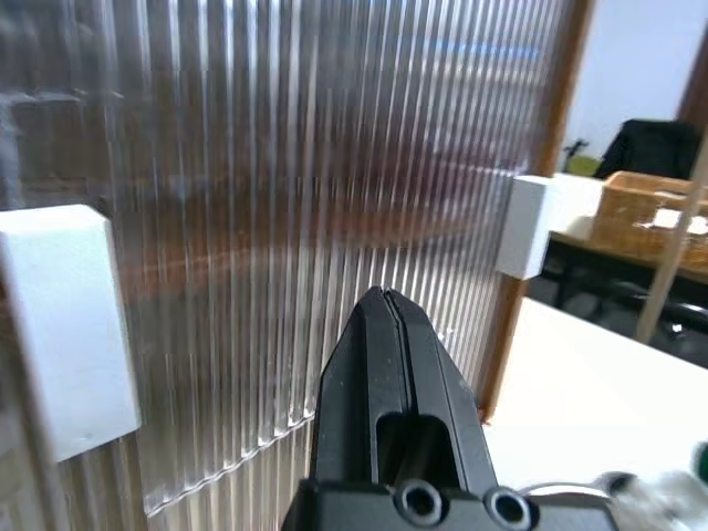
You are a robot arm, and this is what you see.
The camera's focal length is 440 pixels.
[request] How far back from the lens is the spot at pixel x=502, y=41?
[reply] 17.7 cm from the camera.
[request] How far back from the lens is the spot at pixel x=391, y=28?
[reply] 13.8 cm from the camera.
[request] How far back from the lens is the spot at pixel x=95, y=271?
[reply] 8.9 cm from the camera.
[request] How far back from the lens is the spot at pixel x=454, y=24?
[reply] 15.6 cm from the camera.
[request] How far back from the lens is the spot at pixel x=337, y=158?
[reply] 15.0 cm from the camera.
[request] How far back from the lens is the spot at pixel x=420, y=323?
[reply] 8.8 cm from the camera.
